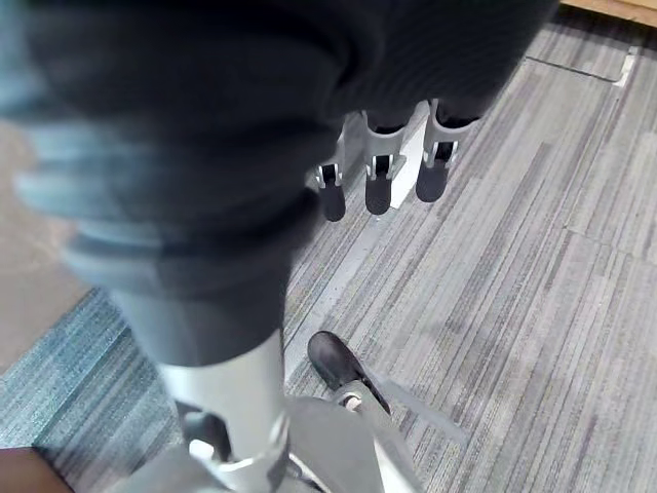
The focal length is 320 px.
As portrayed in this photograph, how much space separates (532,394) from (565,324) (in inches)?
5.62

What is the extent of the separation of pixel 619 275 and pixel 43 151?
817mm

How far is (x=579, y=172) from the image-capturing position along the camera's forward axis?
0.69m

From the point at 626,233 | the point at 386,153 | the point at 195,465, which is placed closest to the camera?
the point at 195,465

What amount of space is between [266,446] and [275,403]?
0.053ft

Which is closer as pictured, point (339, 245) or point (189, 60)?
point (189, 60)

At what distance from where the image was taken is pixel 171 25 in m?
0.04

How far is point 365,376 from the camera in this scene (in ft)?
1.72

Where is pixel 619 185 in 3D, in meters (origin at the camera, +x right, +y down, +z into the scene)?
(0.635, -0.159, 0.669)

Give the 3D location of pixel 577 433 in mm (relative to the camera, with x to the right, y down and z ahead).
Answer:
(412, 268, 503)

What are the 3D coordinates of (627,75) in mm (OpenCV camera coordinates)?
(791, -469, 798)

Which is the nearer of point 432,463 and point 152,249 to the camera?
point 152,249

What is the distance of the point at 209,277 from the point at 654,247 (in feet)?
2.84

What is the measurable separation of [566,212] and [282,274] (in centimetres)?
78.4

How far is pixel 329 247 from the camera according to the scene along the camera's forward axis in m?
0.67

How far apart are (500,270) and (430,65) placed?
0.65 metres

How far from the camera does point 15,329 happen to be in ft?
1.93

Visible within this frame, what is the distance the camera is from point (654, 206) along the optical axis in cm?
64.3

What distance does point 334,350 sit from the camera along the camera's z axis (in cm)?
54.9

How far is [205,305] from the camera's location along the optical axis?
2.62 inches

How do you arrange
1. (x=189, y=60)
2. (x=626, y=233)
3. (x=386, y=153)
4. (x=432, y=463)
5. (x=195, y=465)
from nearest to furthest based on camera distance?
(x=189, y=60) → (x=195, y=465) → (x=386, y=153) → (x=432, y=463) → (x=626, y=233)

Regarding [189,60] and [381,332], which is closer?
[189,60]

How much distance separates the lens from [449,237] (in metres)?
0.65
